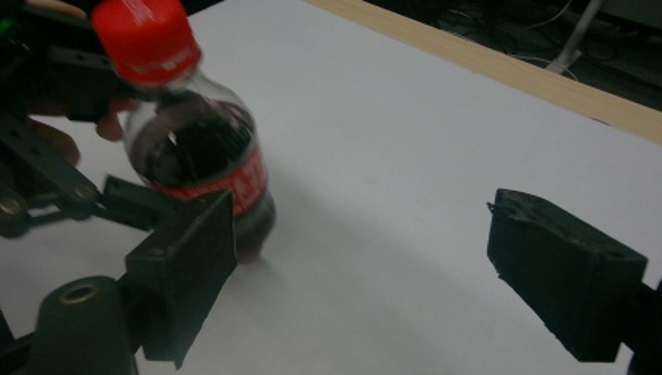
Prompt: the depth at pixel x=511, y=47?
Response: The depth is 1613 millimeters.

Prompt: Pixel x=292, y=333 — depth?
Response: I'd estimate 237 millimeters.

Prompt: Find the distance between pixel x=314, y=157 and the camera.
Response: Close to 337 millimeters.

